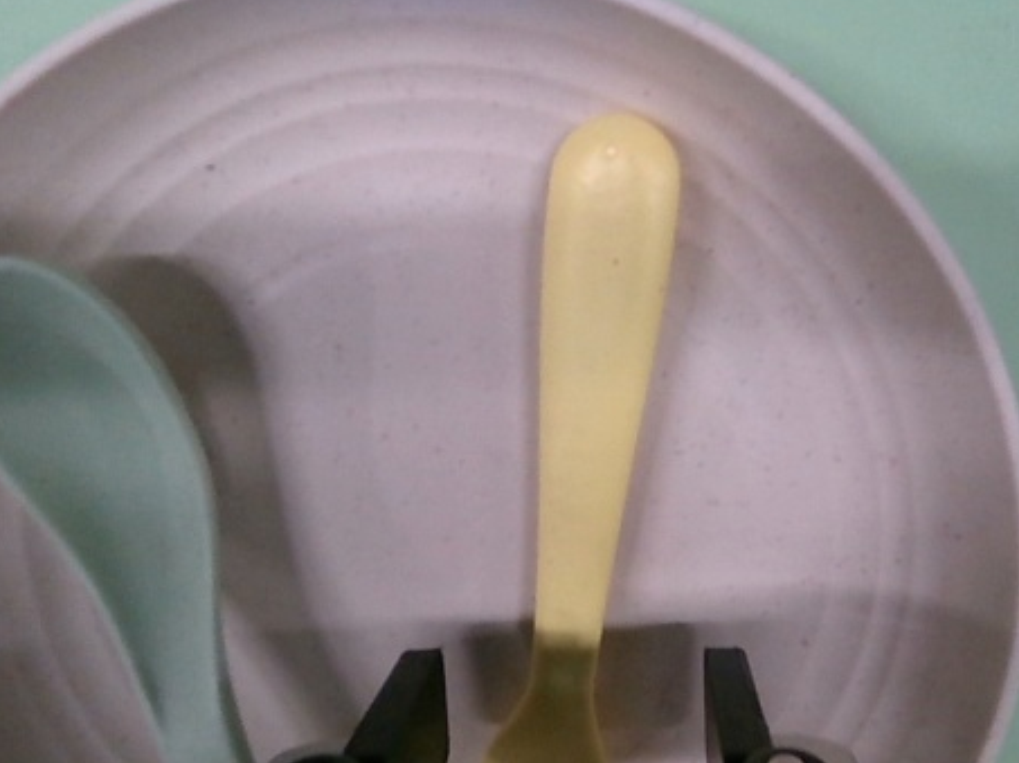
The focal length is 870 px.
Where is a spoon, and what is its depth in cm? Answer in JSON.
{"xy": [57, 390], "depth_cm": 14.2}
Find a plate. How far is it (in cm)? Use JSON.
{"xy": [289, 154], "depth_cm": 14.7}
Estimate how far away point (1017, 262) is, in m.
0.15
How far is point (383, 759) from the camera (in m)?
0.12
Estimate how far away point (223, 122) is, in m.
0.14
